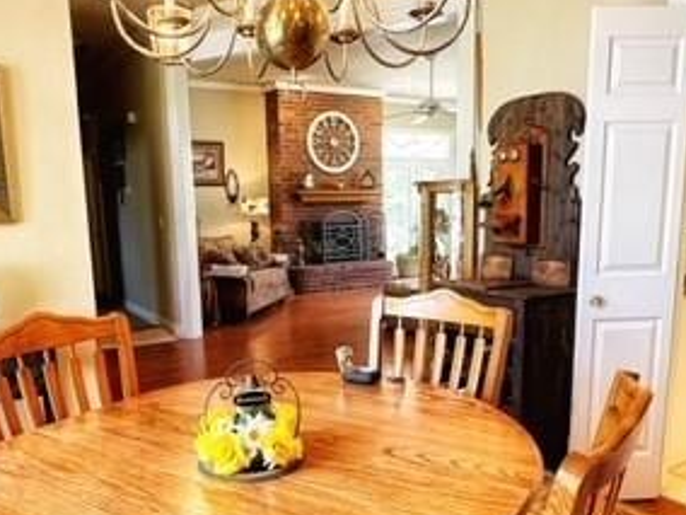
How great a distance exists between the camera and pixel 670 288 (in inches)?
104

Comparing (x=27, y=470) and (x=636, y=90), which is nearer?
(x=27, y=470)

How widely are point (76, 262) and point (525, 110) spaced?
7.63 ft

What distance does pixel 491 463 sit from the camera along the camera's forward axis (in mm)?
1300

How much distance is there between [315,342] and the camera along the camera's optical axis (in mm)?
5717

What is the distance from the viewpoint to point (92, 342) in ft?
6.39

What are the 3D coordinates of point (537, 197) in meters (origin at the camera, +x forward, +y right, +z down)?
(3.22, 0.98, -0.29)

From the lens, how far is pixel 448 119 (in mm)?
10175

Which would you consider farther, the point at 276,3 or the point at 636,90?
the point at 636,90

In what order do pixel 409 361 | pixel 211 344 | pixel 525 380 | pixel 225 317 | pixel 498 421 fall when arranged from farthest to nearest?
pixel 225 317
pixel 211 344
pixel 525 380
pixel 409 361
pixel 498 421

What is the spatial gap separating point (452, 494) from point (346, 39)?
4.90 feet

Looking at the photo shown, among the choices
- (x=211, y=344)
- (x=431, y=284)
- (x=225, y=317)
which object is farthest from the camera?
(x=225, y=317)

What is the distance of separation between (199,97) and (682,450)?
6.78m

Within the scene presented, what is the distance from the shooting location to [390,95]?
9.47 meters

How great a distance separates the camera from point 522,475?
1243mm

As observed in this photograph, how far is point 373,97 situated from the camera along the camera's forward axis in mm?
9175

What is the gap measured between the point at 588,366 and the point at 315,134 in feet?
21.0

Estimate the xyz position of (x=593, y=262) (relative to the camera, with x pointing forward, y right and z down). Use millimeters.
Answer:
(2685, 1058, 35)

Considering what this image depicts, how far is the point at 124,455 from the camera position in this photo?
1368mm

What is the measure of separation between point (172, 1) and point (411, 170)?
28.9 ft

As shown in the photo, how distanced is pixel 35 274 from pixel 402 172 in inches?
327

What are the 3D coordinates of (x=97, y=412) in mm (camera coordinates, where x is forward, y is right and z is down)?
(1668, -673, 430)

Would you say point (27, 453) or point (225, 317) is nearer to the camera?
point (27, 453)
